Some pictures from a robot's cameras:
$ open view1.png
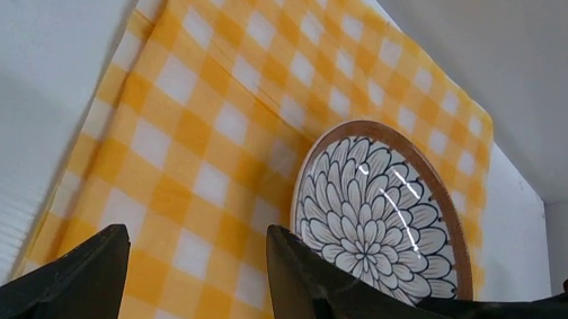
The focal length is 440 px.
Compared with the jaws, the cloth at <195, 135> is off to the left.
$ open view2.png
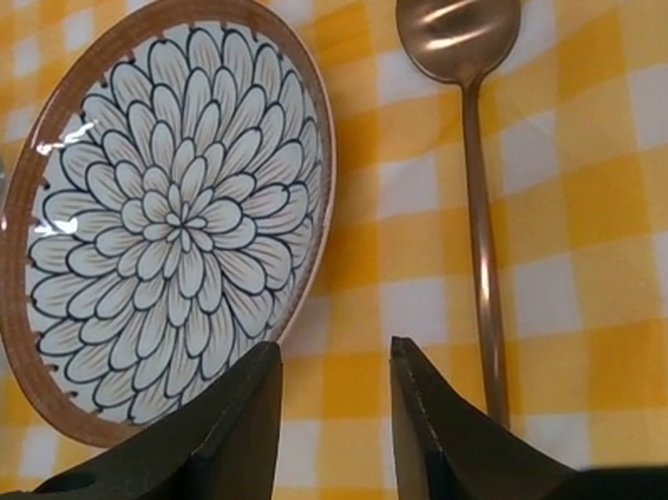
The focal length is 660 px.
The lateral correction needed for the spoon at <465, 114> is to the right.
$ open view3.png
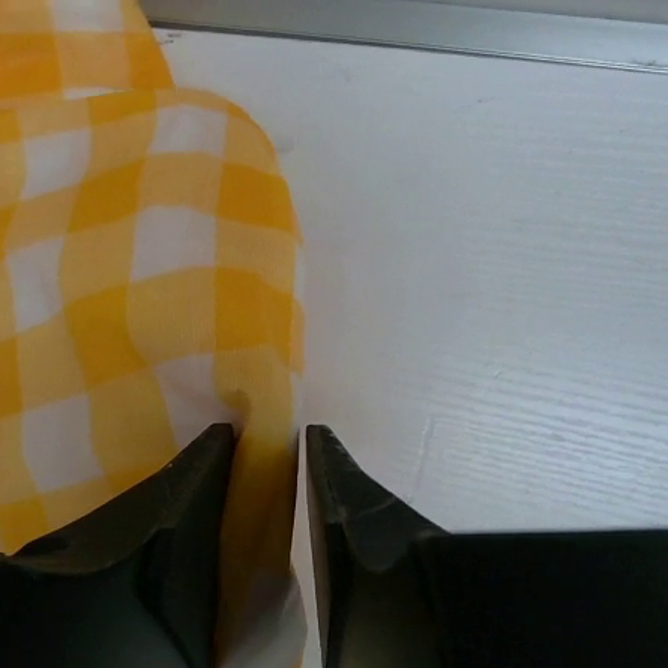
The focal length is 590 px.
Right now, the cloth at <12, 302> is 0.111 m from the gripper tips.
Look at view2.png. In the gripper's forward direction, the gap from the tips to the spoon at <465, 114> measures 0.122 m.
